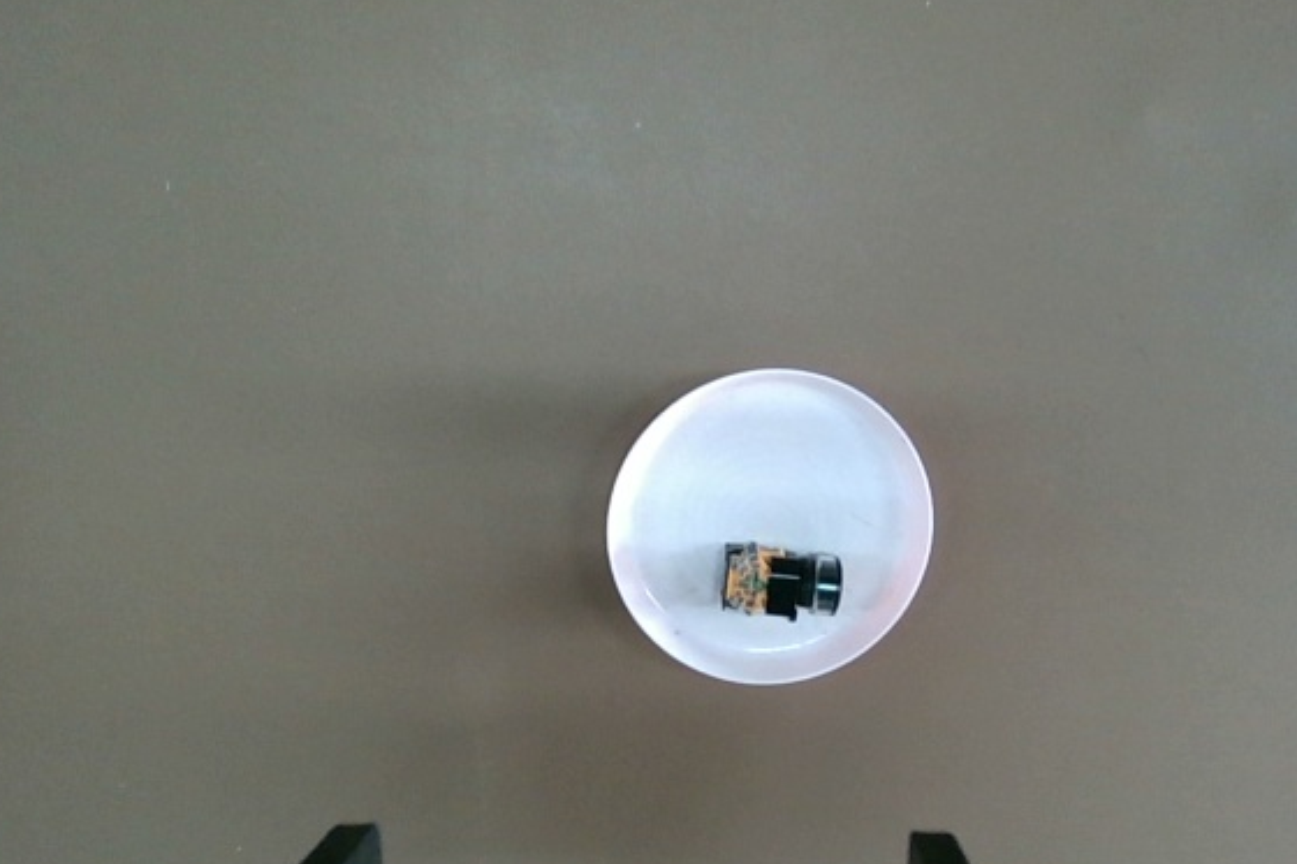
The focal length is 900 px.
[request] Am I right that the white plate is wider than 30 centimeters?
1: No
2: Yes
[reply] 1
